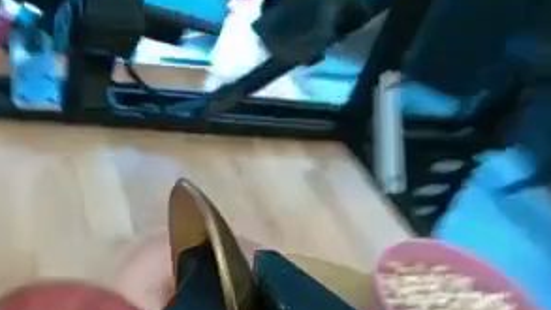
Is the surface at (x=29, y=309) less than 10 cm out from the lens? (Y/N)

N

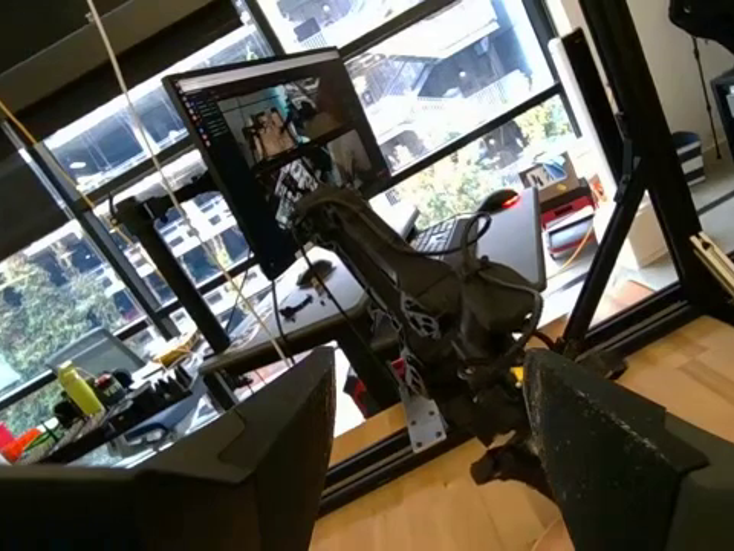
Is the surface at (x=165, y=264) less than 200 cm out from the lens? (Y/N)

Y

